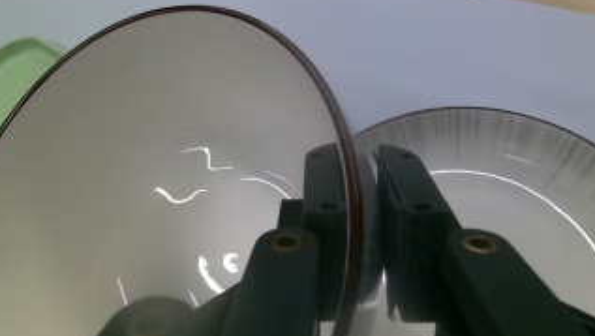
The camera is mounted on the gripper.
**From the camera, how far is the point at column 590, row 81? Answer in inches.**
9.3 inches.

**Could you estimate how far the point at column 49, row 2 is from the camera? Answer in inches.**
18.7 inches.

**depth from camera for the point at column 554, row 47
Answer in inches.**
10.1 inches.

**Which lies at the greater depth: the point at column 273, row 6 or the point at column 485, row 196?**
The point at column 273, row 6.

**How much farther than the point at column 402, row 126 is the point at column 442, row 32 from the camera? Answer in inches.**
2.5 inches.

